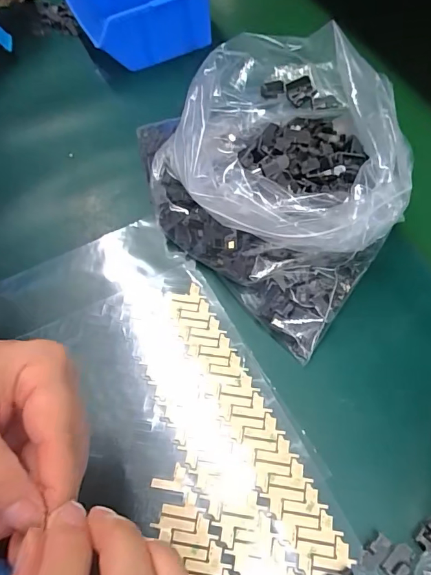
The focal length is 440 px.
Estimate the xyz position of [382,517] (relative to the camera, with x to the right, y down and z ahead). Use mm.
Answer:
(102, 139, 261)

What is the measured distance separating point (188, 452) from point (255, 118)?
0.258 m

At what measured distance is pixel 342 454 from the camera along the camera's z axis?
27.9 cm

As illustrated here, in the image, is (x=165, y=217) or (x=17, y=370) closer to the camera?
(x=17, y=370)

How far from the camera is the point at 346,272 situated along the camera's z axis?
0.327 metres

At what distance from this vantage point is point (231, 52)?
343 millimetres

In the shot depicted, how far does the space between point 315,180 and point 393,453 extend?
20.4 centimetres

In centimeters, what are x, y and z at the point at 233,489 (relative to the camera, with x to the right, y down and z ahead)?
(1.2, 12.7, 27.2)

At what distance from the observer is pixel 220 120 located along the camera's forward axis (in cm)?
35.5

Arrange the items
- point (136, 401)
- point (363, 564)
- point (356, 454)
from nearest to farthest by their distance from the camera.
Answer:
point (363, 564), point (356, 454), point (136, 401)

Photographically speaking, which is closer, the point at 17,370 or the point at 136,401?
the point at 17,370

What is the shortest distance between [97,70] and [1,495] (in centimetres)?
44.5

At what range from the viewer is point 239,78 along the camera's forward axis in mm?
362

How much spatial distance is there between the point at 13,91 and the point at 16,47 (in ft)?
0.238

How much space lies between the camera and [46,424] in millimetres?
183

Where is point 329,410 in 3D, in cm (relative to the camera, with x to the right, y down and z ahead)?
(7.8, 8.3, 29.4)

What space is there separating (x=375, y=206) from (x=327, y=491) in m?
0.184

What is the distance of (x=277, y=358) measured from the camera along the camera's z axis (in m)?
0.318

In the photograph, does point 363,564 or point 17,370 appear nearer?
point 17,370

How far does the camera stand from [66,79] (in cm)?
47.6

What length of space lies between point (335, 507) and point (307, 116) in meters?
0.296

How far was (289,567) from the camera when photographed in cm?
25.2

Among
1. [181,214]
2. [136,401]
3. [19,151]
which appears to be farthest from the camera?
[19,151]
